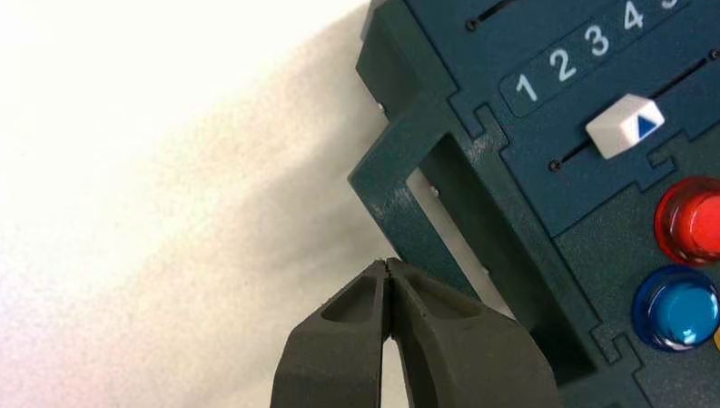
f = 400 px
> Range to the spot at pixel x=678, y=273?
14.9 centimetres
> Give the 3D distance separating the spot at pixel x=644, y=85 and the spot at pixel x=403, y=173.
9.8 centimetres
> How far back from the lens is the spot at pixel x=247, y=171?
21.8 centimetres
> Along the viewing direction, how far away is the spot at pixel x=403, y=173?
14.1 centimetres
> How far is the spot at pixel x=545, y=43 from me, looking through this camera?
14.3 centimetres
